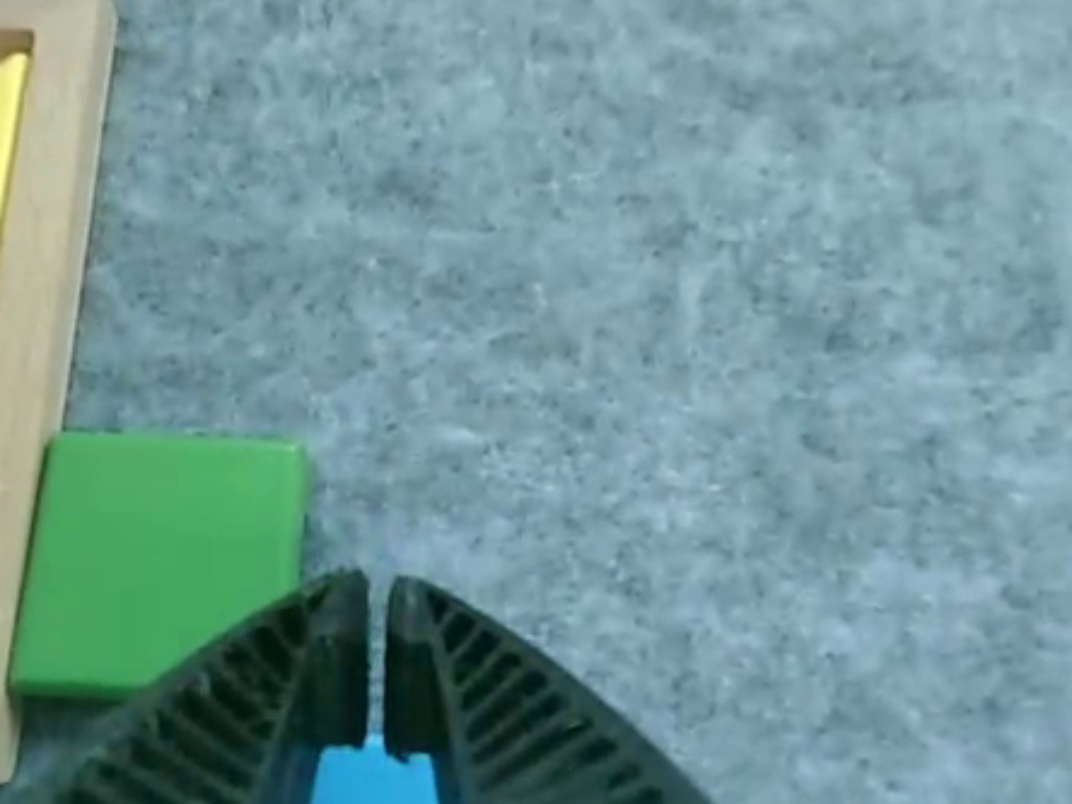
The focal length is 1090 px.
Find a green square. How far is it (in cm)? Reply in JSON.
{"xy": [158, 563], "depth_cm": 14.4}
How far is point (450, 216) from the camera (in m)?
0.169
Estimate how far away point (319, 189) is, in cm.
17.1
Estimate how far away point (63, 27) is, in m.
0.170
